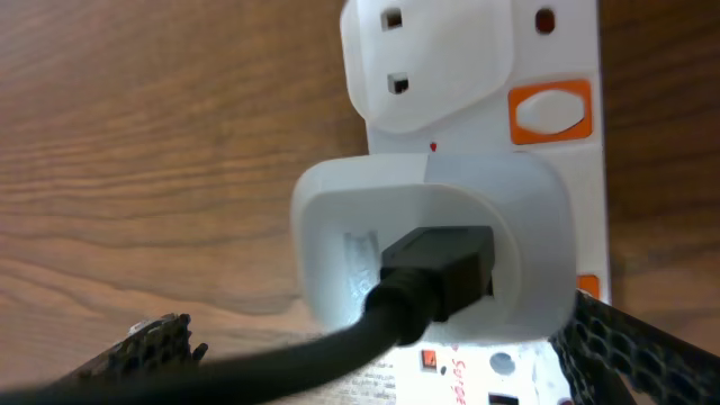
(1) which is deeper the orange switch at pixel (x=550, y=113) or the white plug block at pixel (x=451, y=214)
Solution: orange switch
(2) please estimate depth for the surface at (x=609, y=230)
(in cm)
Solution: 11.7
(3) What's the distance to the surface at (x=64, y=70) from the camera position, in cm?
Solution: 21.1
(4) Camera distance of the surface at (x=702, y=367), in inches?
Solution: 2.3
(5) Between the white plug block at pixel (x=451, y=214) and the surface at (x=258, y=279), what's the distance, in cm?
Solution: 12.6
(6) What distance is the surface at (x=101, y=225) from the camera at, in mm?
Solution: 219
